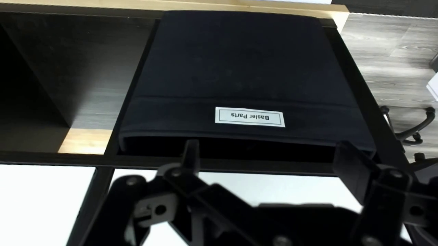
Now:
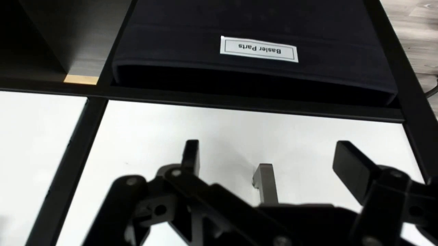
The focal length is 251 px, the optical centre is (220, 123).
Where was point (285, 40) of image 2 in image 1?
[272, 106]
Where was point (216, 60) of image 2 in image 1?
[212, 129]
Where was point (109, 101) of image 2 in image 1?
[115, 170]
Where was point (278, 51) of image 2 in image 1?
[267, 117]
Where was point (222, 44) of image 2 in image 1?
[217, 113]
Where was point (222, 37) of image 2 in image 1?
[216, 107]
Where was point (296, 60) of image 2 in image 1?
[283, 125]
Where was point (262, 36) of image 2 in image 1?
[251, 104]
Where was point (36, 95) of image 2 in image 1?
[48, 167]
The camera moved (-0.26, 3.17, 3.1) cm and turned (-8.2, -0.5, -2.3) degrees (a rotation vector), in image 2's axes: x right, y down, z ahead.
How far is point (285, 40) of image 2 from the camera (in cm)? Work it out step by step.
In image 1: (272, 106)
Lens distortion: small
With the camera's turn undone = (272, 106) rotated by (8.2, 0.5, 2.3) degrees = (277, 71)
Disparity in y = 71 − 40 = 31 px
Pixels from centre = 71 − 123 = -52 px
Depth = (focal length × move down − pixels from centre × move ahead) / disparity = (251 × 3.17 − (-52) × 3.1) / 31 = (795.67 − (-161.2)) / 31 = 956.87 / 31 = 30.9 cm
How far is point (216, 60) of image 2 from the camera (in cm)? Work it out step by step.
In image 1: (212, 129)
Lens distortion: small
With the camera's turn undone = (212, 129) rotated by (8.2, 0.5, 2.3) degrees = (215, 93)
Disparity in y = 93 − 60 = 33 px
Pixels from centre = 93 − 123 = -30 px
Depth = (focal length × move down − pixels from centre × move ahead) / disparity = (251 × 3.17 − (-30) × 3.1) / 33 = (795.67 − (-93)) / 33 = 888.67 / 33 = 26.9 cm
